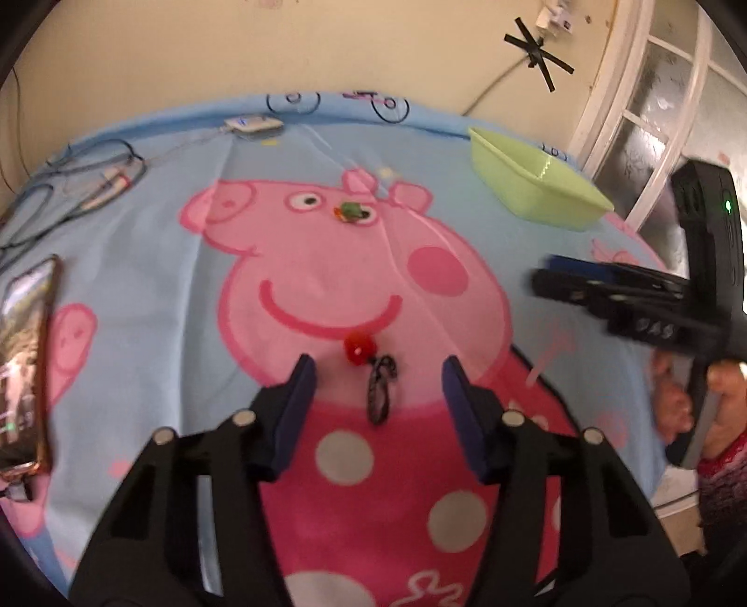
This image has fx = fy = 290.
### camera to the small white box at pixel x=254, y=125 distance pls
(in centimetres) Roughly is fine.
31 cm

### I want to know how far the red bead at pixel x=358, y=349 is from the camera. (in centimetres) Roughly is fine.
13 cm

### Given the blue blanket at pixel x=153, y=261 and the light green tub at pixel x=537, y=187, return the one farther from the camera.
the light green tub

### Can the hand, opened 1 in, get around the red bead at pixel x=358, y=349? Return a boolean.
true

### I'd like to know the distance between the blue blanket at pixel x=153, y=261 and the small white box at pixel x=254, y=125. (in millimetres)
260 mm

